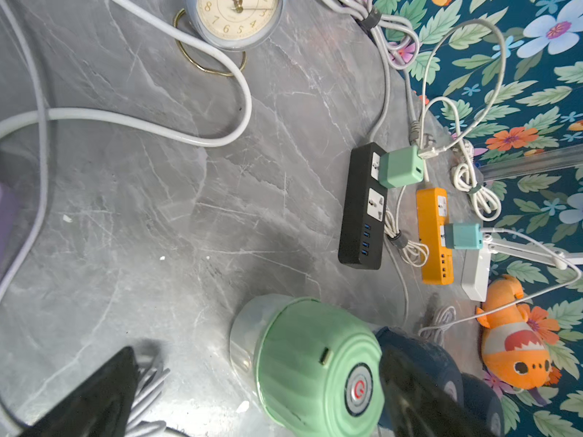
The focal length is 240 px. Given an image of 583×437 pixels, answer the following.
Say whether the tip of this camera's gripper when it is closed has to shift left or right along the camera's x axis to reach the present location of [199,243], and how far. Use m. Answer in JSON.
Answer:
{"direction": "left", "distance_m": 0.072}

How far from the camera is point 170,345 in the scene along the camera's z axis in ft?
0.62

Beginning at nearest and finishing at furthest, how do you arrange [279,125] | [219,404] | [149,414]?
[149,414]
[219,404]
[279,125]

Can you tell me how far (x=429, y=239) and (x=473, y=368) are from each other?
12.76 inches

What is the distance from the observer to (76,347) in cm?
15.0

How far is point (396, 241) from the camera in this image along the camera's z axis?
39.8 centimetres

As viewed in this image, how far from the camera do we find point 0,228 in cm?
12.1

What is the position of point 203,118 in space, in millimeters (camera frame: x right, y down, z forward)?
(-84, -89, 225)

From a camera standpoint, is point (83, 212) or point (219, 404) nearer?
point (83, 212)

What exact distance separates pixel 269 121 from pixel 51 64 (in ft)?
0.62

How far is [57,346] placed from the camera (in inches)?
5.65

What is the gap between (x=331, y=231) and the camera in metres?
0.32

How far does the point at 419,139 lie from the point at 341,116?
0.20m

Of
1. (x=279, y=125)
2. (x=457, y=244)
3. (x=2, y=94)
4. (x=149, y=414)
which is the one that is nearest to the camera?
(x=2, y=94)

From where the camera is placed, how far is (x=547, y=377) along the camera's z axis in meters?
0.56

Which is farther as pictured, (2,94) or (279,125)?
(279,125)

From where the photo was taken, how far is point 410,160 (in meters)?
0.32

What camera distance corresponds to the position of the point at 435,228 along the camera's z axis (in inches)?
17.91

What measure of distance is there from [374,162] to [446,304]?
34.4cm

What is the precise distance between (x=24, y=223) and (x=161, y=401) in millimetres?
156

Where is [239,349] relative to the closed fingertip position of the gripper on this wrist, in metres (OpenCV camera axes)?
(-0.033, 0.054, 0.110)

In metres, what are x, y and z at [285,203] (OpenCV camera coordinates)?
(-0.008, -0.015, 0.280)

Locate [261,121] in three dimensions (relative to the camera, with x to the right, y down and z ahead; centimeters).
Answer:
(-3.5, -10.0, 26.9)

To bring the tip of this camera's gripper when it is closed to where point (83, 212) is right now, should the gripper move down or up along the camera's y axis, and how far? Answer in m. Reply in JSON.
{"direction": "up", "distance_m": 0.055}

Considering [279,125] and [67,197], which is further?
[279,125]

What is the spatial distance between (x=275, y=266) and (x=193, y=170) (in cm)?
12.4

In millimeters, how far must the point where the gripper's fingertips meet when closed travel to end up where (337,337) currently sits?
77
